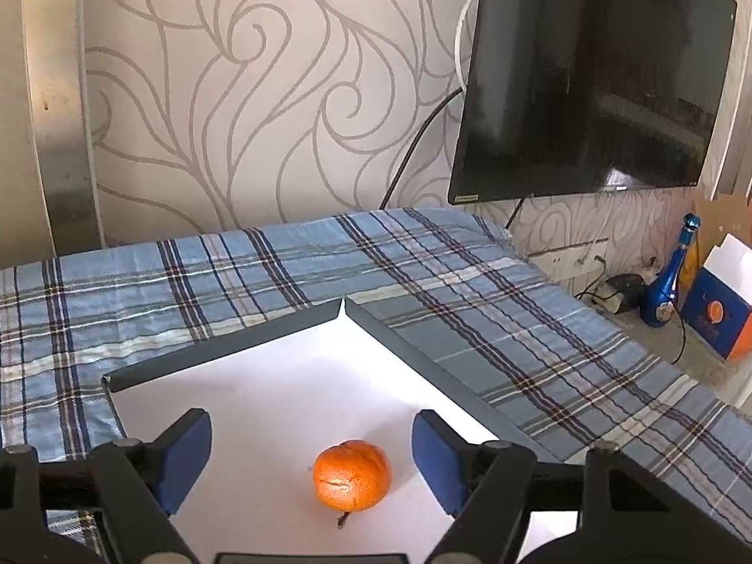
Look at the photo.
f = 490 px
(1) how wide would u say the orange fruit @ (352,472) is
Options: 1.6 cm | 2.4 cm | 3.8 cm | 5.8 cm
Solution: 3.8 cm
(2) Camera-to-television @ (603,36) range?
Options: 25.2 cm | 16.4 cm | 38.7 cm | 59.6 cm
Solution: 59.6 cm
